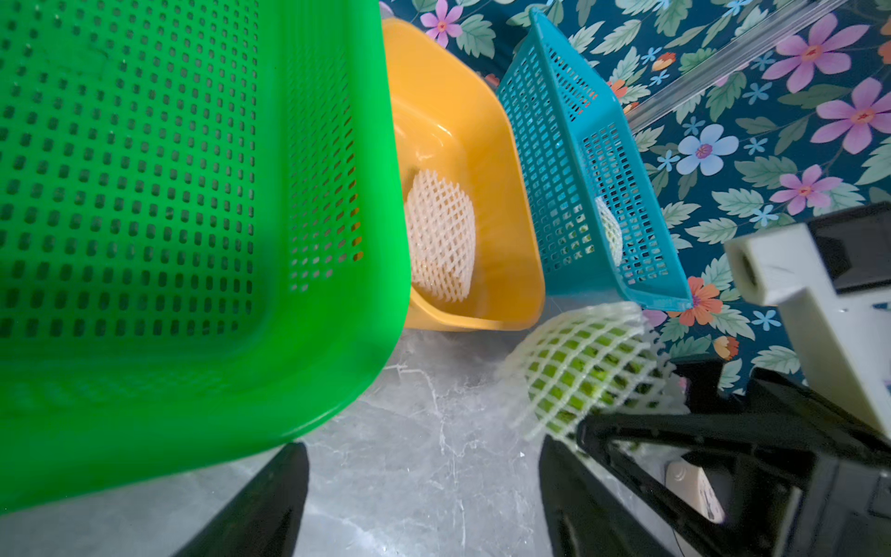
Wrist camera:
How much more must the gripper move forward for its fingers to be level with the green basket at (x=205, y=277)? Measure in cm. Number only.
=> 9.1
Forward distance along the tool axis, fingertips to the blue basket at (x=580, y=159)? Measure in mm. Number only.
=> 266
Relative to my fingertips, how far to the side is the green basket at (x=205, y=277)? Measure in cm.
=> left 12.3
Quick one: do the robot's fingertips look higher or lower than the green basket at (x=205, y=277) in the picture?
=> lower
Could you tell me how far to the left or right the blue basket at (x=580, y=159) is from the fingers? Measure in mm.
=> right 150
